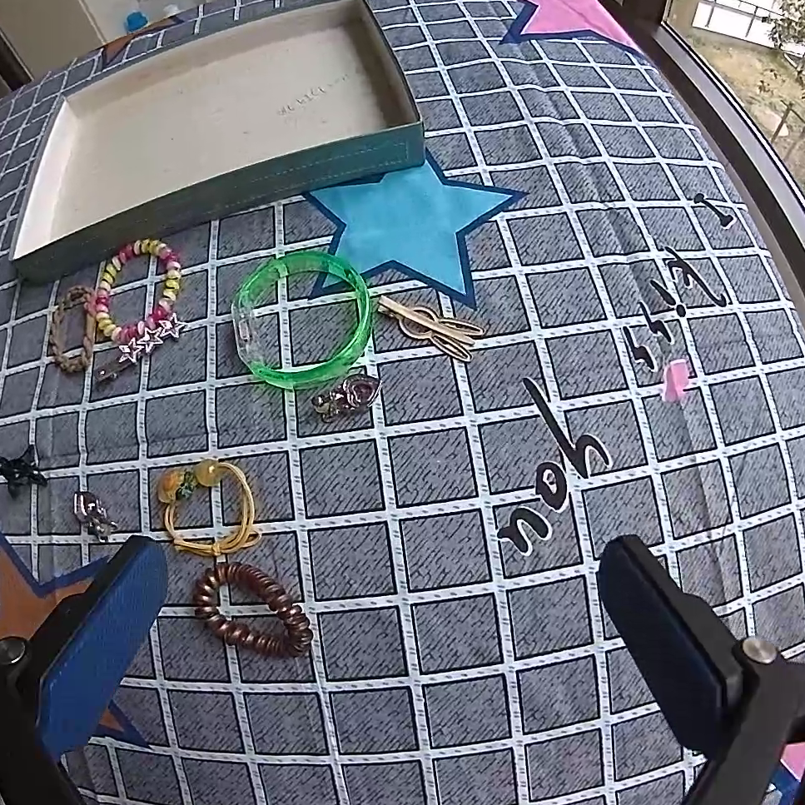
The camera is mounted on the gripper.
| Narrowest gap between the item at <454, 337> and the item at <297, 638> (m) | 0.13 |
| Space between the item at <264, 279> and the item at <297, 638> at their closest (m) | 0.09 |
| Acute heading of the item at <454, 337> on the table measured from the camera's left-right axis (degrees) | 27 |
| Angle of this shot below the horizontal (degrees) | 71 |
